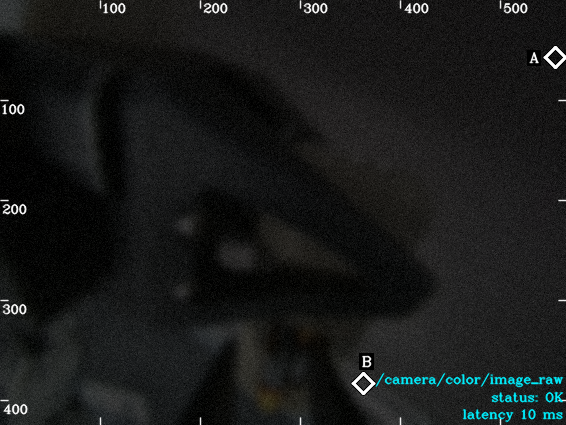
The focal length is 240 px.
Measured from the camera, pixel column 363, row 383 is 31 centimeters away.
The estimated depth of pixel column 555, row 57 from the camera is 21 centimeters.
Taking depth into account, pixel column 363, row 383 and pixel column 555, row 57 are 36 centimeters apart.
